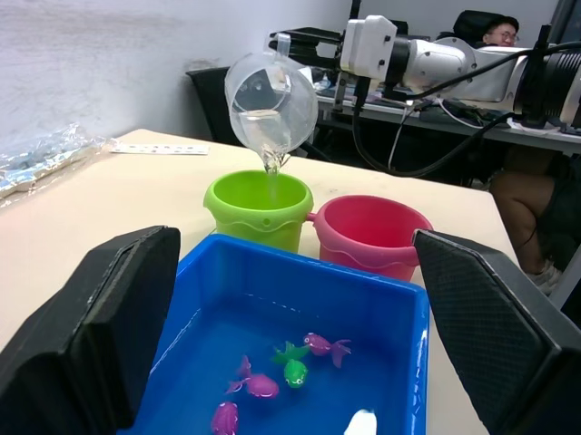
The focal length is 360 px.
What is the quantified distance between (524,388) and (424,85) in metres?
0.347

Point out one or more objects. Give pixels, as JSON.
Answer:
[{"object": "cup", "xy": [270, 101]}, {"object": "green bucket", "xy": [259, 206]}, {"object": "person", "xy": [497, 30]}]

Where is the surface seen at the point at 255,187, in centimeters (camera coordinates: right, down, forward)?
(-4.0, -3.7, 43.3)

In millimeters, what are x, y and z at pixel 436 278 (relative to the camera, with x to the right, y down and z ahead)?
(36, 15, 86)

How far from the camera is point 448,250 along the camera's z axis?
80mm

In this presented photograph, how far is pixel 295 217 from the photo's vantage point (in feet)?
1.167

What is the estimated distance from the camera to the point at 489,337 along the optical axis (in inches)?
2.56

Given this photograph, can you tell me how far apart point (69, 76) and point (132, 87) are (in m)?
0.145

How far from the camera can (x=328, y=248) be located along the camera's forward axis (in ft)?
1.110

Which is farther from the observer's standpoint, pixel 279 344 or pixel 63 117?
pixel 63 117

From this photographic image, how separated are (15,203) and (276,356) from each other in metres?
0.465

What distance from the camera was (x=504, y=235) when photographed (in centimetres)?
50.8

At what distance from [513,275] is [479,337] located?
0.013 m

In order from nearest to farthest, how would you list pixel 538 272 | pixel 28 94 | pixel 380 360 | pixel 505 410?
pixel 505 410, pixel 380 360, pixel 28 94, pixel 538 272

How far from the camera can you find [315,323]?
1.031 feet

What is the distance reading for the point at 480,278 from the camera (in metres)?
0.068

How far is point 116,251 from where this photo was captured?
0.233ft

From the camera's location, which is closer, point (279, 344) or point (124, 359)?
point (124, 359)
